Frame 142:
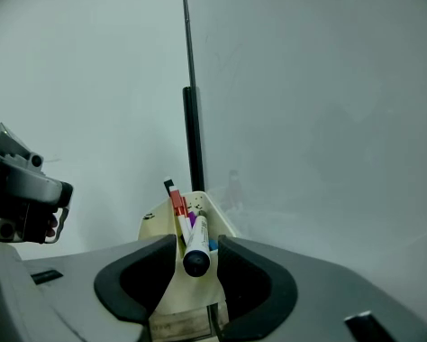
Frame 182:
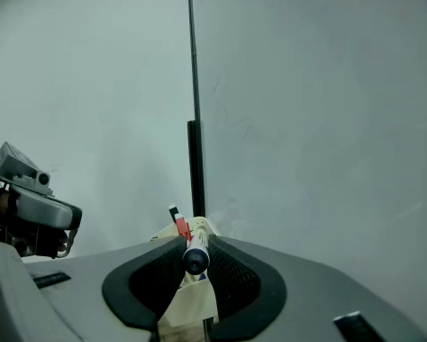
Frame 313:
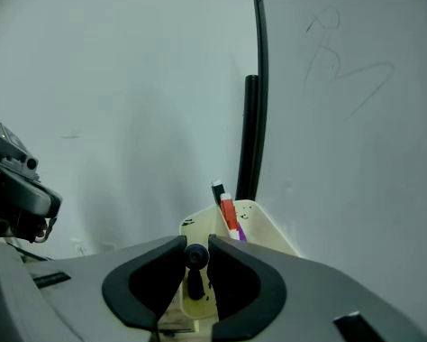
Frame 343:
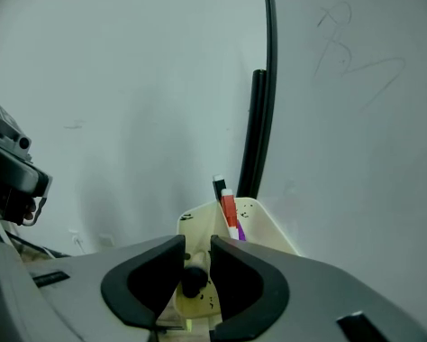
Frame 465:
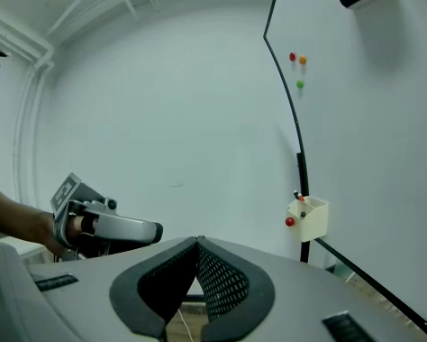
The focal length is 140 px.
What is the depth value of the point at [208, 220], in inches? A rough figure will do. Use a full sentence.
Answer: The photo places the point at [208, 220] at a depth of 36 in.
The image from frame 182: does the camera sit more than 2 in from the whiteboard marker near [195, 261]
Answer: Yep.
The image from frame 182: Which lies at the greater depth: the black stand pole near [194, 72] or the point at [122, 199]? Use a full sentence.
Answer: Depth comparison of the black stand pole near [194, 72] and the point at [122, 199]: the farther is the point at [122, 199].
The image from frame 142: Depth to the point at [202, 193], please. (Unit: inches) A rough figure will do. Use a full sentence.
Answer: As far as I can tell, the point at [202, 193] is 8 in from the camera.
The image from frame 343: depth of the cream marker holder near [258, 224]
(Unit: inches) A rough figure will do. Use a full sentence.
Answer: In camera coordinates, the cream marker holder near [258, 224] has a depth of 7 in.
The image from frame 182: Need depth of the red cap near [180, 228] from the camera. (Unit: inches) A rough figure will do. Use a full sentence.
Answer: Relative to the camera, the red cap near [180, 228] sits at a depth of 8 in.
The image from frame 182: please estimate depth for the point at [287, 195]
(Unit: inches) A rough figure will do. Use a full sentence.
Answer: The point at [287, 195] lies at roughly 3 in from the camera.
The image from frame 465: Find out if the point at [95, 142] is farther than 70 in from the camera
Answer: Nope.
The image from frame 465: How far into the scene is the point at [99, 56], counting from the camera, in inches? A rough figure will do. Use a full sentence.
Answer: Measured from the camera, the point at [99, 56] is 37 in away.
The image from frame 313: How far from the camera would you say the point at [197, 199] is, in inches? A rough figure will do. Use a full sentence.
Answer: From where the picture was taken, the point at [197, 199] is about 26 in away.
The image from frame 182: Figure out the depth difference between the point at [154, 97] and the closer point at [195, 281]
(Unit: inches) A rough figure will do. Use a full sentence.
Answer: The point at [154, 97] is farther from the camera than the point at [195, 281] by 16 in.
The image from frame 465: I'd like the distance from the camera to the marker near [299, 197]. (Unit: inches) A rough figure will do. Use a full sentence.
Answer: The photo places the marker near [299, 197] at a depth of 18 in.
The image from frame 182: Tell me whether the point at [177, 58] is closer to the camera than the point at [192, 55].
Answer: Nope.
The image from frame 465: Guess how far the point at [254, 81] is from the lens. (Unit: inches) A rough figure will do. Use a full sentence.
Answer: The point at [254, 81] appears at a camera distance of 36 in.
